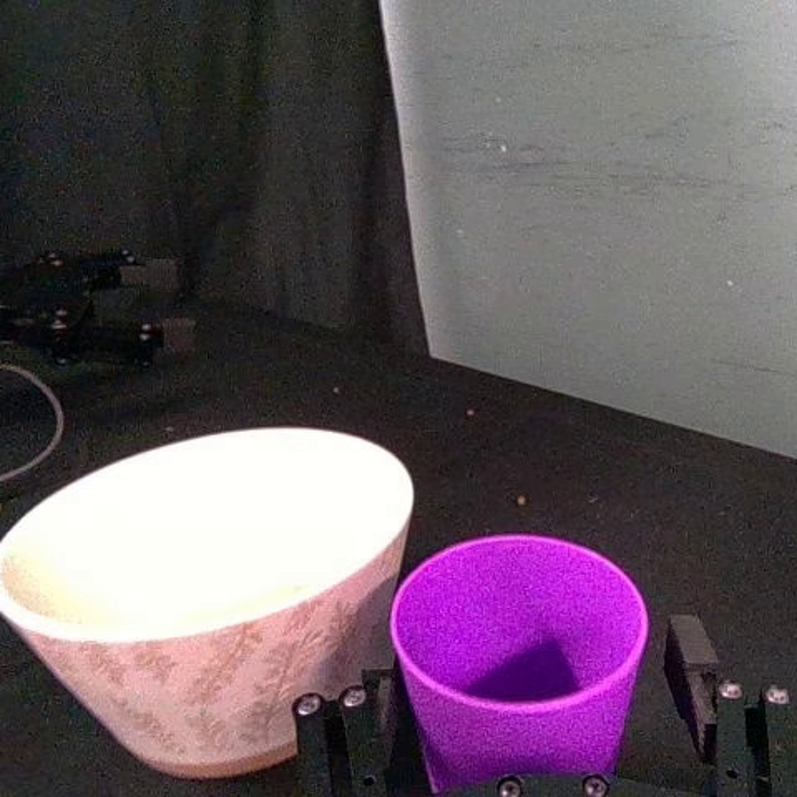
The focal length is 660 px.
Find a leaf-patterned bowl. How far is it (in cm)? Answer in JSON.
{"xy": [205, 581], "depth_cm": 28.0}
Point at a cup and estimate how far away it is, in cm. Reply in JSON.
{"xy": [518, 630], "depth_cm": 20.6}
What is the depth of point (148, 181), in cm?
81.2
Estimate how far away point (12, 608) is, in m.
0.182
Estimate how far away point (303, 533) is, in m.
0.289
